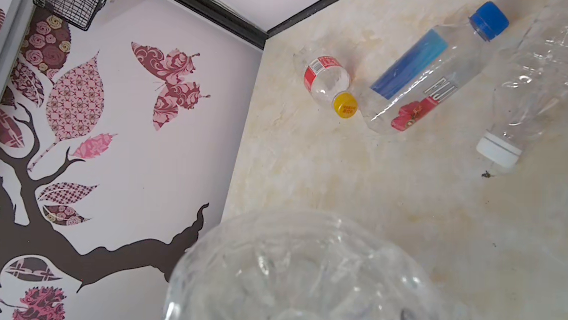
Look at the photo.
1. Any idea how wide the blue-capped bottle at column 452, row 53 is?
Maybe 6.4cm.
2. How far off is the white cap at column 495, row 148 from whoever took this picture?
Somewhere near 29.3cm.
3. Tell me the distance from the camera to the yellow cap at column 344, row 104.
About 45.6cm from the camera.
